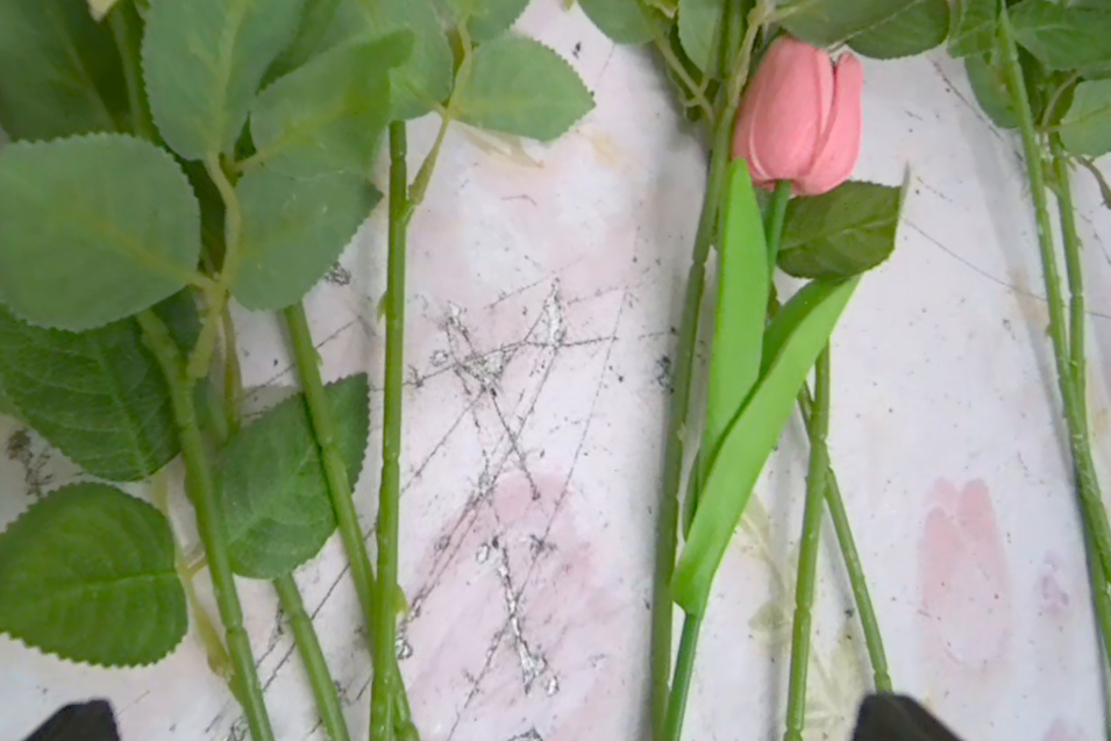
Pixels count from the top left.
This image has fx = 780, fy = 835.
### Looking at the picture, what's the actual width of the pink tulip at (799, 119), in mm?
Approx. 36 millimeters

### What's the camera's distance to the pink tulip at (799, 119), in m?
Approx. 0.227 meters

